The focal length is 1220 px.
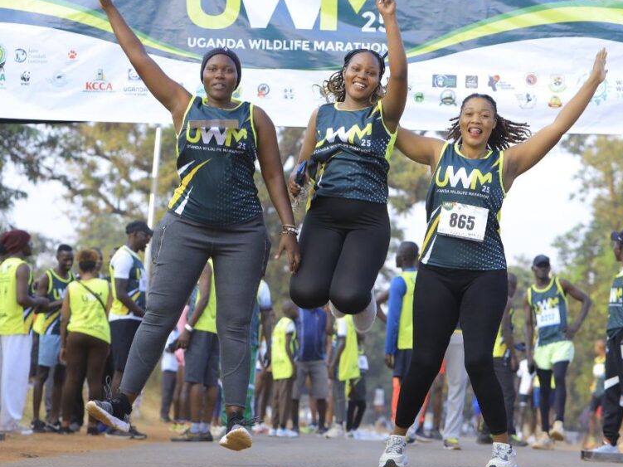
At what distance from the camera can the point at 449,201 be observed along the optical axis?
7.25 meters

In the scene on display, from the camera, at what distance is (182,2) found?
10.5 m

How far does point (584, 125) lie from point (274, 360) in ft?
23.0

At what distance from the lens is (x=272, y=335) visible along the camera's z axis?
17.3 meters

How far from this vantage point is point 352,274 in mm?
7042

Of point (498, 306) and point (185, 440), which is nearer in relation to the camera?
point (498, 306)

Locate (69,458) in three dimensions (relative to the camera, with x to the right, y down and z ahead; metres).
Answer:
(-1.59, 1.48, 8.06)

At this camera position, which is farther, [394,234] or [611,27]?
[394,234]

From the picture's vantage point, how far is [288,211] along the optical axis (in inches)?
277

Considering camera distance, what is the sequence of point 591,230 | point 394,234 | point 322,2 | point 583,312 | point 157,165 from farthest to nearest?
point 591,230, point 394,234, point 157,165, point 583,312, point 322,2

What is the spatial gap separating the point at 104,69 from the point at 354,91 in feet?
12.4

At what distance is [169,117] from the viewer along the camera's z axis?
401 inches

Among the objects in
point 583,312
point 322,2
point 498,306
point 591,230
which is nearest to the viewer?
point 498,306

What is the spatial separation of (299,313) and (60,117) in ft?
20.6

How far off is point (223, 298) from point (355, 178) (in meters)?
1.05

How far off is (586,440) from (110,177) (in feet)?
52.3

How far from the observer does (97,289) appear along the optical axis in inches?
504

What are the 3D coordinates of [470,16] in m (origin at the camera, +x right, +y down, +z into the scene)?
(1.38, -1.88, 10.55)

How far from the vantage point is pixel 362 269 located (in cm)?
708

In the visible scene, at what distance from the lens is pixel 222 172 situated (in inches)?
268

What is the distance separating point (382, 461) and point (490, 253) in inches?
58.0

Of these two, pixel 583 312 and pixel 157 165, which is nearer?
pixel 583 312

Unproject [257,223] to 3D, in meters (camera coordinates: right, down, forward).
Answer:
(-0.31, -0.06, 6.96)
